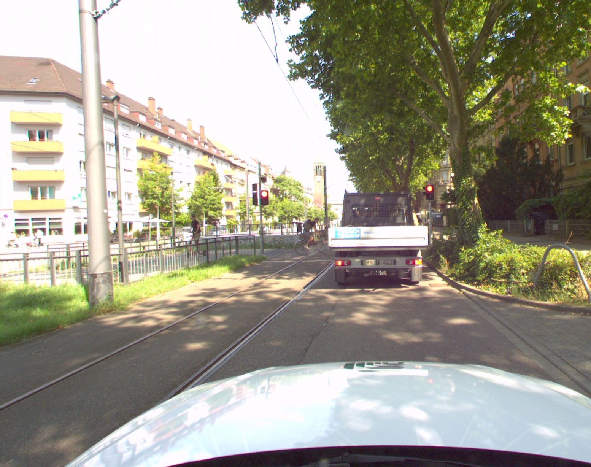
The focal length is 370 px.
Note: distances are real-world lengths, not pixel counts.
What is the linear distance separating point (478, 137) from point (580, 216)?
22.5ft

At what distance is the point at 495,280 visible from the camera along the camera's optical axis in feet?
22.5

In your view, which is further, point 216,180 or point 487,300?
point 216,180

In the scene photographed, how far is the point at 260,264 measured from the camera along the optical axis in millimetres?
14373

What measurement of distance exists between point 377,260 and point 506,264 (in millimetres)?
2720

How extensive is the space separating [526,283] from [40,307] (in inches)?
344

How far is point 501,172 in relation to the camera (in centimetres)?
2560

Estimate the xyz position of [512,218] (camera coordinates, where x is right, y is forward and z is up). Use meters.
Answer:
(16.54, 25.31, 1.13)

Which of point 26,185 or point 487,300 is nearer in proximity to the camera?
point 487,300

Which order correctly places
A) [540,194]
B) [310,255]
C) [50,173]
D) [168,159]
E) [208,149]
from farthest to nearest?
[208,149]
[168,159]
[50,173]
[540,194]
[310,255]

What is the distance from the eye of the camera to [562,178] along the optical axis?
22767 millimetres

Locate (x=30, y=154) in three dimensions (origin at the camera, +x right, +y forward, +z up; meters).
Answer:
(-25.73, 43.11, 7.93)

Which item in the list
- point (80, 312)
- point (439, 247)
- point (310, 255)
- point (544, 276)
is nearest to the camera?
point (544, 276)

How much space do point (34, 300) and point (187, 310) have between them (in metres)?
3.23

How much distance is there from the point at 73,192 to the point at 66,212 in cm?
230

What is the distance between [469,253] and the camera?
8.28 metres

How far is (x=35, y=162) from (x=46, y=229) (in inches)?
263

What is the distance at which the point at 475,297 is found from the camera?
6.48 meters

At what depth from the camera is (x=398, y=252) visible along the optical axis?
918 cm

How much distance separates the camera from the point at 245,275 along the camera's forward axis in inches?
445

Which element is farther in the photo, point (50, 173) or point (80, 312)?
point (50, 173)

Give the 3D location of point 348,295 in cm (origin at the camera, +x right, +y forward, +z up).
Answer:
(115, 755, -125)

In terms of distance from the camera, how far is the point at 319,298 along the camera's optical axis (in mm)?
7449
